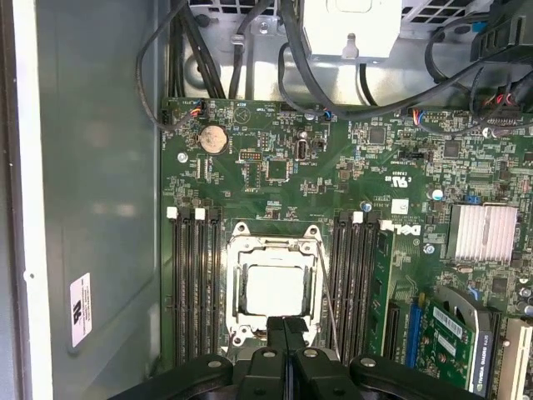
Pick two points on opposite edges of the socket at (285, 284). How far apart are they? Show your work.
Actual size ≈ 8.1 cm
Opposite edges: (226, 284), (327, 285)
Size in pixels = √((327 - 226)² + (285 - 284)²) = 101 px
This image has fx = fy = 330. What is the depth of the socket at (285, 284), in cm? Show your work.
Distance from the camera = focal length · actual size / size in pixels = 330 · 8.1 / 101 = 26.5 cm
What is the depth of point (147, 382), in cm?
9.3
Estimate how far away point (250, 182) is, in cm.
25.6
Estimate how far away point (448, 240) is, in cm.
26.1
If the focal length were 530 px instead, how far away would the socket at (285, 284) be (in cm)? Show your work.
Distance from the camera = focal length · actual size / size in pixels = 530 · 8.1 / 101 = 42.5 cm
